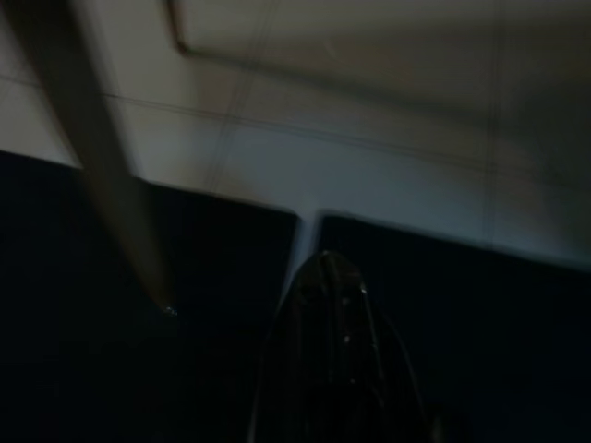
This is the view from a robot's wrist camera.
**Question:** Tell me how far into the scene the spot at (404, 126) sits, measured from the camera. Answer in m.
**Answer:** 0.860 m

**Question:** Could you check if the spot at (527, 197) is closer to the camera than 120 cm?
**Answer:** Yes

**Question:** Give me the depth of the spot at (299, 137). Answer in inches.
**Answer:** 33.4 in

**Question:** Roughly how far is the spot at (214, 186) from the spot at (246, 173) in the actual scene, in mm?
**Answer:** 73 mm

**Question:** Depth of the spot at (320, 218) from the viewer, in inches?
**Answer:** 30.9 in

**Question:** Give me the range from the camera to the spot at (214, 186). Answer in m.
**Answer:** 0.803 m

